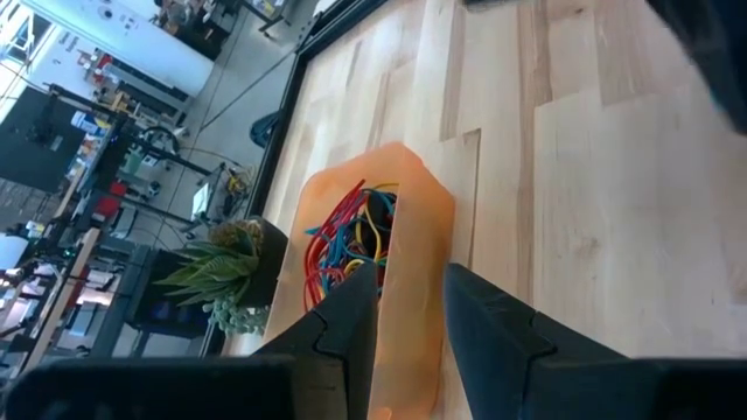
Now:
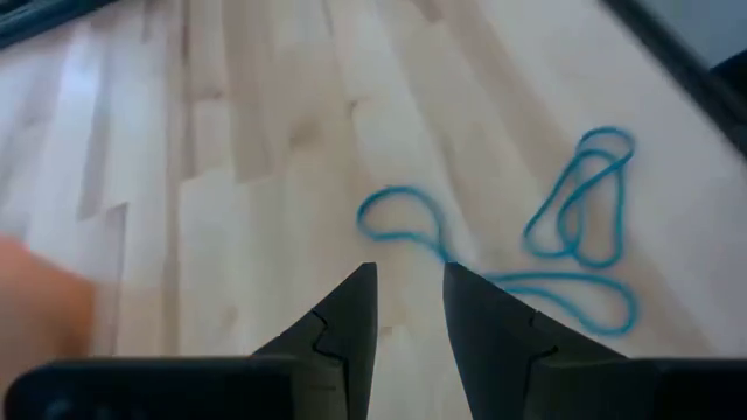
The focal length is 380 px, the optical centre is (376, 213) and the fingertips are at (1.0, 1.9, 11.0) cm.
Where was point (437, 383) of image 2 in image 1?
out of view
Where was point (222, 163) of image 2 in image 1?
[583, 86]
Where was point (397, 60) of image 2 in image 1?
out of view
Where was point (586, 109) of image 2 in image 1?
out of view
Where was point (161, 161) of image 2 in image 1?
[514, 87]
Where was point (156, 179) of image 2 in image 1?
[510, 104]
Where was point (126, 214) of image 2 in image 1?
[480, 138]
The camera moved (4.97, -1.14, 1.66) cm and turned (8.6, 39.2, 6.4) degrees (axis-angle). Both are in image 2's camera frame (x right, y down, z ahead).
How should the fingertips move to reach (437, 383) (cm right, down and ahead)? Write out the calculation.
Same point in image 1: out of view, so can't triangulate
Depth ≈ 17.7 cm
Right of the camera = (x - centre x) * depth / focal length = (437 - 376) * 17.7 / 380 = 2.8 cm
Down from the camera = (y - centre y) * depth / focal length = (383 - 213) * 17.7 / 380 = 7.9 cm
Offset = (right, down, depth) - fingertips = (2.8, 7.9, 17.7) - (1.0, 1.9, 11.0) = (1.8, 6.0, 6.7) cm
Between the fingers? no
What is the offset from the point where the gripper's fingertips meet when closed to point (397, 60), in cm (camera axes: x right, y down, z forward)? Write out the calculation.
Same point in image 1: out of view, so can't triangulate
Depth ≈ 27.3 cm
Right of the camera = (x - centre x) * depth / focal length = (397 - 376) * 27.3 / 380 = 1.5 cm
Down from the camera = (y - centre y) * depth / focal length = (60 - 213) * 27.3 / 380 = -11.0 cm
Offset = (right, down, depth) - fingertips = (1.5, -11.0, 27.3) - (1.0, 1.9, 11.0) = (0.5, -12.9, 16.3) cm
Between the fingers? no
